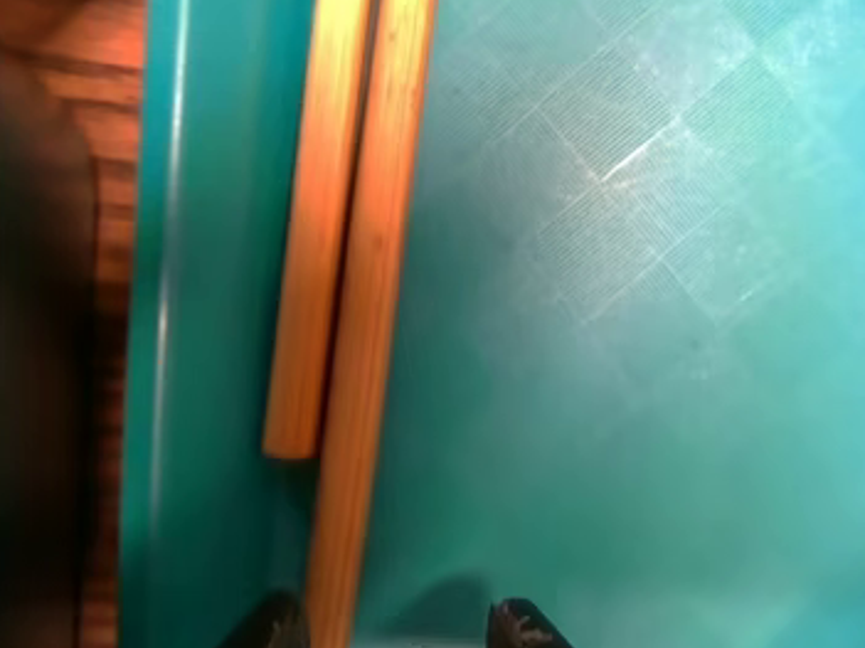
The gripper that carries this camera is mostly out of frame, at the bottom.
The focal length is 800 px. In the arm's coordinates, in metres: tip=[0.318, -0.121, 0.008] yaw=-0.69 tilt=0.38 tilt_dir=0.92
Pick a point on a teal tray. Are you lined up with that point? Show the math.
Teal tray: pixel (784, 427)
Where the gripper would land: (396, 593)
Offset right in the image ≈ 0.051 m
Offset up in the image ≈ 0.024 m
Image right, in the arm's axes = (cos(yaw), sin(yaw)) = (cos(-0.69), sin(-0.69)) = (0.771, -0.637)
Image up, in the arm's axes = (-sin(yaw), cos(yaw)) = (0.637, 0.771)
Move = offset right × image right + offset up × image up = 0.051 × (0.771, -0.637) + 0.024 × (0.637, 0.771) = (0.055, -0.014) m
Target = tip + move = (0.318, -0.121) + (0.055, -0.014) = (0.373, -0.135) m
Length of the move = √(0.055² + (-0.014)²) = 0.057 m
Lined up (within 0.02 m)? 0.057 ≥ 0.02, so no
